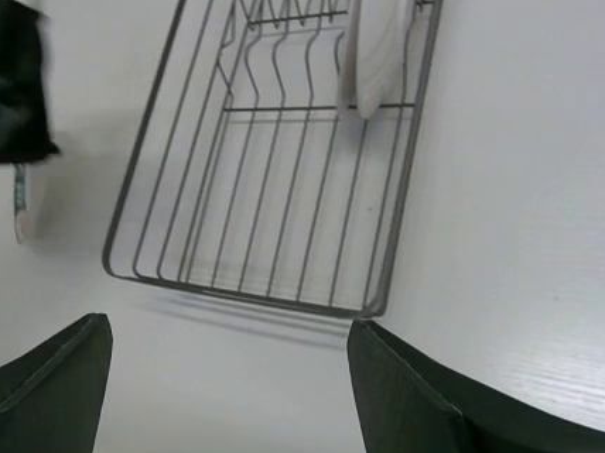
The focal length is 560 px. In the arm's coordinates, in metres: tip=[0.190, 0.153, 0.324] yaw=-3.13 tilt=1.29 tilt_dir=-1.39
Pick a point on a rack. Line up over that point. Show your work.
Rack: pixel (260, 198)
Spot straight below the gripper: (445, 424)
Error right in the picture ≈ -0.143 m
Error up in the picture ≈ 0.223 m
Picture right, in the arm's axes = (cos(yaw), sin(yaw)) = (cos(-3.13), sin(-3.13)) = (-1.000, -0.012)
Picture up, in the arm's axes = (-sin(yaw), cos(yaw)) = (0.012, -1.000)
Move = error right · picture right + error up · picture up = -0.143 · (-1.000, -0.012) + 0.223 · (0.012, -1.000) = (0.146, -0.221) m
Goal = tip + move = (0.190, 0.153) + (0.146, -0.221) = (0.336, -0.068) m
Distance to move = √(0.146² + (-0.221)²) = 0.265 m
Lined up already (within 0.02 m)? 0.265 ≥ 0.02, so no
